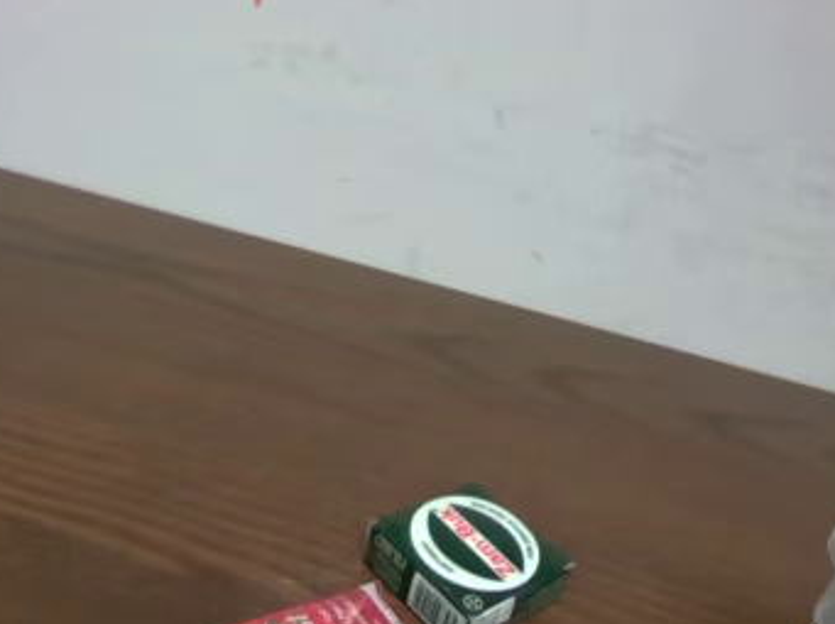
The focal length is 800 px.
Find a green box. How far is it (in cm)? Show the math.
Pixel: (464, 561)
Edge pixels: (415, 507), (522, 618)
Size in pixels = sqrt((522 - 415)^2 + (618 - 507)^2) = 154 px
True size ≈ 6.4 cm
Distance from the camera = focal length * true size / size in pixels = 800 * 6.4 / 154 = 33.2 cm
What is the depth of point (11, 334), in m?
0.425
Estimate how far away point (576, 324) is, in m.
0.611
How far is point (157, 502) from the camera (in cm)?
34.6
